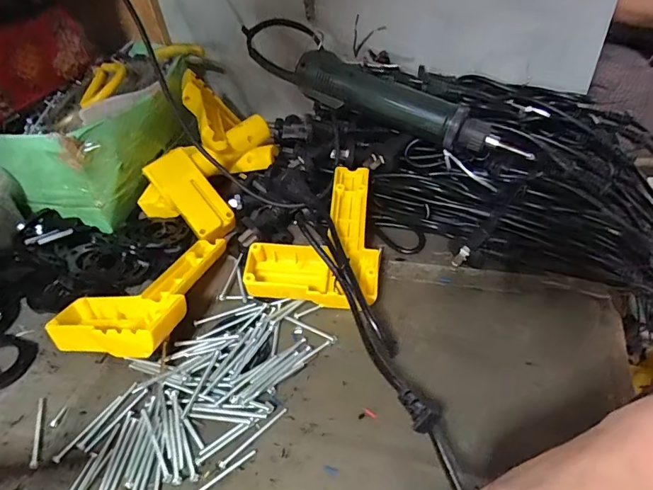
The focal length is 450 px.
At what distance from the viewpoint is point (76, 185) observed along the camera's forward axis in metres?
0.474

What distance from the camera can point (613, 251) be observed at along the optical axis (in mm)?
415

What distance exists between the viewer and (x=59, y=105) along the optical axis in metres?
0.541

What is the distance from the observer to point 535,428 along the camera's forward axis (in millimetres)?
302

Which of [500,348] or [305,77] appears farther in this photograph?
[305,77]

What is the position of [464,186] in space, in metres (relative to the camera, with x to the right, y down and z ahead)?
(0.140, -0.059, 0.453)

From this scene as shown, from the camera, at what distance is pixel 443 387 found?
33.2 centimetres

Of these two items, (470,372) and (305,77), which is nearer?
(470,372)

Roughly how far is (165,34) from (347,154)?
1.103ft

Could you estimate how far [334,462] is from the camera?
298 mm

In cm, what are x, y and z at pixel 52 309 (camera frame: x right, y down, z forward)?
(-26.3, 6.2, 43.1)

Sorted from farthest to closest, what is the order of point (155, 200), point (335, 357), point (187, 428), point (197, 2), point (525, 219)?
point (197, 2), point (155, 200), point (525, 219), point (335, 357), point (187, 428)

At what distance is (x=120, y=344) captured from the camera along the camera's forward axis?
13.35 inches

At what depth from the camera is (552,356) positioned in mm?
341

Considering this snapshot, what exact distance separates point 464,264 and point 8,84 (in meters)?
0.511

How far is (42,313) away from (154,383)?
0.160 metres

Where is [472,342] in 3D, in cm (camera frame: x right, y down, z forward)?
(11.7, 7.8, 36.1)

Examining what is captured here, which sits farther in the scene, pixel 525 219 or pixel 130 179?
pixel 130 179

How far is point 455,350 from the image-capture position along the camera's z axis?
0.356 metres

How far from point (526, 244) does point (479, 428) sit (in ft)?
0.605

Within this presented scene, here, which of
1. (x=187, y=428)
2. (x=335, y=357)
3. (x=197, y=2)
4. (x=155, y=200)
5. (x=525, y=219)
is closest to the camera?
(x=187, y=428)

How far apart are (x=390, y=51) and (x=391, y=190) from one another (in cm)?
20.9

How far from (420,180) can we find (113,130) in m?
0.329
